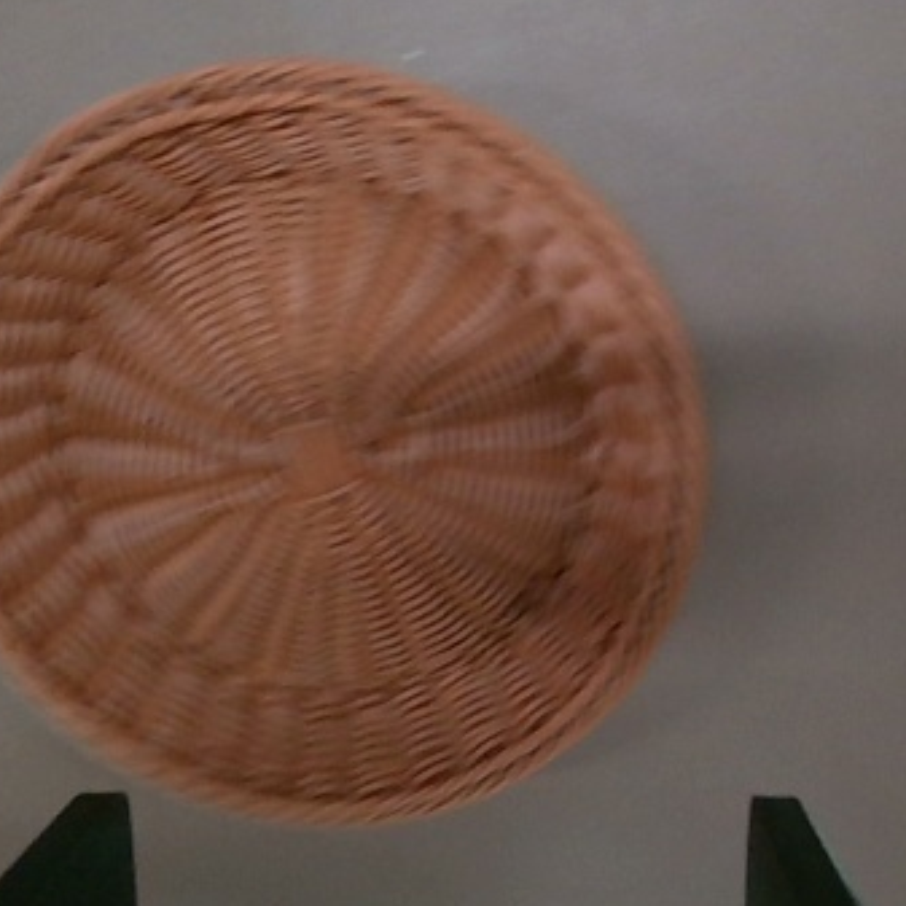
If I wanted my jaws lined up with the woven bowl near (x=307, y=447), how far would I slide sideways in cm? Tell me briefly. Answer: Something like 7.5 cm left.
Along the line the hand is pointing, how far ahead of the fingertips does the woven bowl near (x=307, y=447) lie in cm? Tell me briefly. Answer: 26.7 cm from the fingertips.
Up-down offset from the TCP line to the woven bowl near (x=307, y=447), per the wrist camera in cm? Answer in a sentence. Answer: Nudge it 1.9 cm up.
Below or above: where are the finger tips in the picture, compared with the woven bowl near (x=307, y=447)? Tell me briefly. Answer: In the picture, the finger tips are below the woven bowl near (x=307, y=447).
